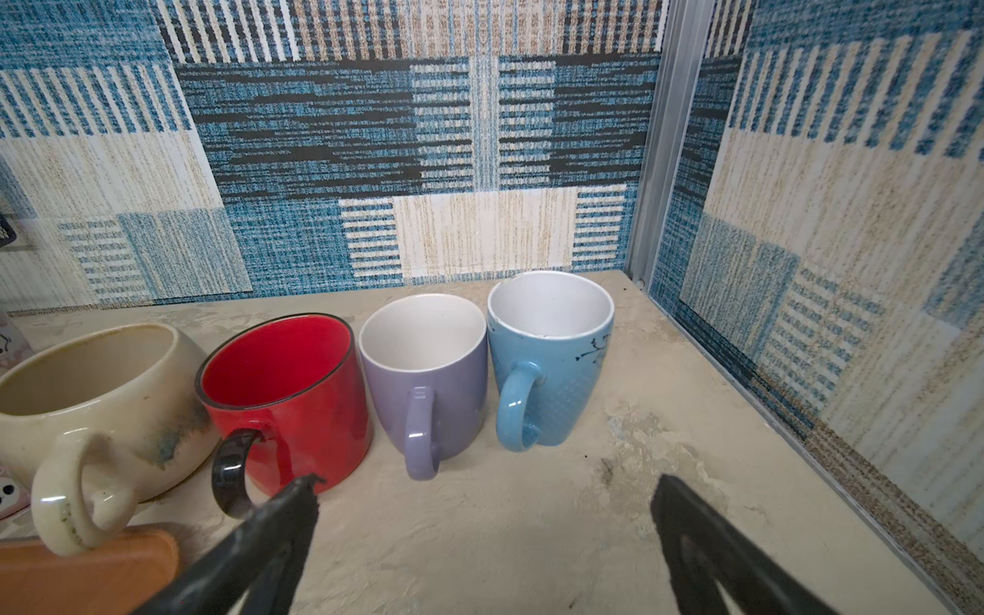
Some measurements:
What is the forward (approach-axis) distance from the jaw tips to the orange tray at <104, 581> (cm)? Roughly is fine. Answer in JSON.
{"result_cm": 4}
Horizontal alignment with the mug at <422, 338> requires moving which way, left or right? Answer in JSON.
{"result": "left"}
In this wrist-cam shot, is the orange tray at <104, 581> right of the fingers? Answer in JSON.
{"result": false}
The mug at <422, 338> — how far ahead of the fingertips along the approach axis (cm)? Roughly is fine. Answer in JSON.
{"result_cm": 17}
